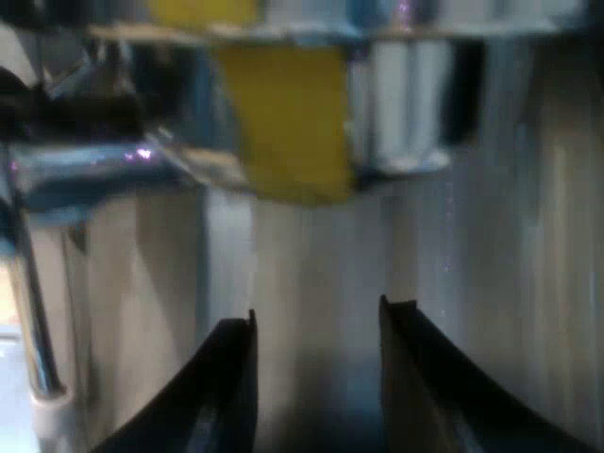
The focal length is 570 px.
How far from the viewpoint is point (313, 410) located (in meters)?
0.199

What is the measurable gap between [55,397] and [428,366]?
15.0 cm

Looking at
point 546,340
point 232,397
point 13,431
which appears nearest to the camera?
point 232,397

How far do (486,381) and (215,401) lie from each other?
39 millimetres

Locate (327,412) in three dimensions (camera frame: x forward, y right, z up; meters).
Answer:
(0.199, 0.006, -0.061)

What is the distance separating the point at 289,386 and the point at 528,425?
13.7cm

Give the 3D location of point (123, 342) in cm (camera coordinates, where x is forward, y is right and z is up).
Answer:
(19.7, -6.4, -3.6)

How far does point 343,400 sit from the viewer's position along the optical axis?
19.8cm

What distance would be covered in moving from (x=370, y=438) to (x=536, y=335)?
0.215ft

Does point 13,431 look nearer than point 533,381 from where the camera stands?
No

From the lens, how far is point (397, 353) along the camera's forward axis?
0.097 meters

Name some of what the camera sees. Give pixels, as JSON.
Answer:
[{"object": "wand", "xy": [28, 311]}, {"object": "label", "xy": [288, 123]}]

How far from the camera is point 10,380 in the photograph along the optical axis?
259 mm

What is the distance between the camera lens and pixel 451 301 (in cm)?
19.5

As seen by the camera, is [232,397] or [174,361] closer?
[232,397]

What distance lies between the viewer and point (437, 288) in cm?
19.5

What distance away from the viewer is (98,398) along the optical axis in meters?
0.198

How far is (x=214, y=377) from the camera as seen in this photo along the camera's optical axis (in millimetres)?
90
